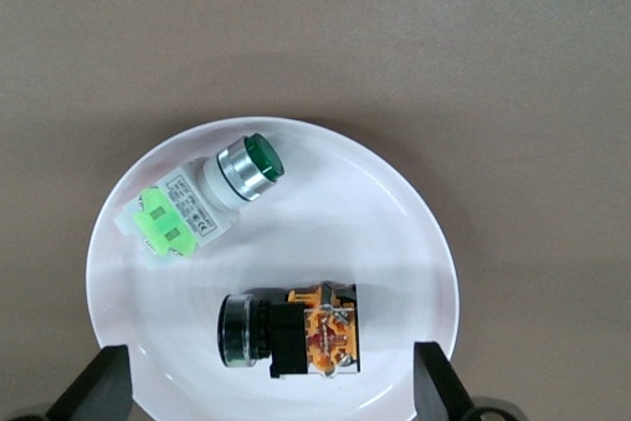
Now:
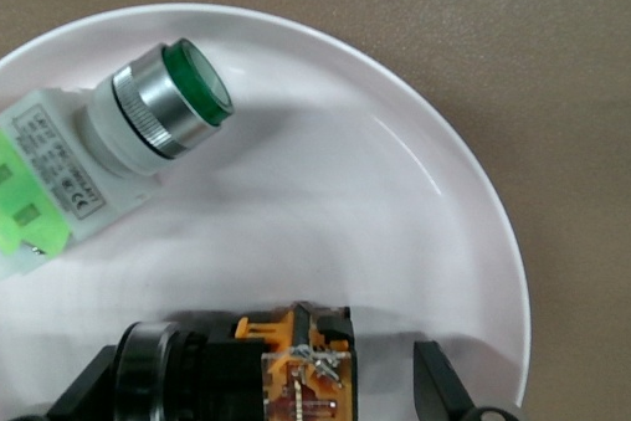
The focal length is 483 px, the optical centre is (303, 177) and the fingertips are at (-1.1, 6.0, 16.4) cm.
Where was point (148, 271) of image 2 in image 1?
[235, 263]
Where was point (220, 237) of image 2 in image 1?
[277, 242]
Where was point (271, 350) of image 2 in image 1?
[309, 307]
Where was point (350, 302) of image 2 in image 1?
[355, 279]
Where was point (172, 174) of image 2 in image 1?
[247, 206]
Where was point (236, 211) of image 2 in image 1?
[286, 227]
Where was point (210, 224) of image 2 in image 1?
[271, 235]
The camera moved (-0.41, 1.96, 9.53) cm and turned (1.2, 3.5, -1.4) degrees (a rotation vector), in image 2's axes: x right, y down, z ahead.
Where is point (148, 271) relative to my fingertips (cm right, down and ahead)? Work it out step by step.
In image 1: (235, 263)
Lens distortion: small
Without the rotation = (235, 263) rotated by (-1.2, -3.5, 1.4) degrees = (202, 272)
Disparity in x = 202 − 148 = 54 px
Pixels from centre = 202 − 303 = -101 px
Depth = (focal length × move right − pixels from centre × move ahead) / disparity = (483 × (-0.41) − (-101) × 9.53) / 54 = (-198.03 − (-962.53)) / 54 = 764.5 / 54 = 14.2 cm
Right of the camera = (x − centre x) × depth / focal length = (148 − 303) × 14.2 / 483 = -4.6 cm
Down from the camera = (y − centre y) × depth / focal length = (271 − 177) × 14.2 / 483 = 2.8 cm
Offset = (right, down, depth) − fingertips = (-4.6, 2.8, 14.2) − (-1.1, 6.0, 16.4) = (-3.5, -3.2, -2.2) cm
Is that point where the fingertips would close? no
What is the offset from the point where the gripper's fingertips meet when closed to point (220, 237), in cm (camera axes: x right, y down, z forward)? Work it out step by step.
In image 1: (277, 242)
Lens distortion: small
Without the rotation = (277, 242) rotated by (-1.2, -3.5, 1.4) degrees = (245, 252)
Disparity in x = 245 − 220 = 25 px
Pixels from centre = 245 − 303 = -58 px
Depth = (focal length × move right − pixels from centre × move ahead) / disparity = (483 × (-0.41) − (-58) × 9.53) / 25 = (-198.03 − (-552.74)) / 25 = 354.71 / 25 = 14.2 cm
Right of the camera = (x − centre x) × depth / focal length = (220 − 303) × 14.2 / 483 = -2.4 cm
Down from the camera = (y − centre y) × depth / focal length = (237 − 177) × 14.2 / 483 = 1.8 cm
Offset = (right, down, depth) − fingertips = (-2.4, 1.8, 14.2) − (-1.1, 6.0, 16.4) = (-1.3, -4.2, -2.2) cm
Is that point where the fingertips would close? no
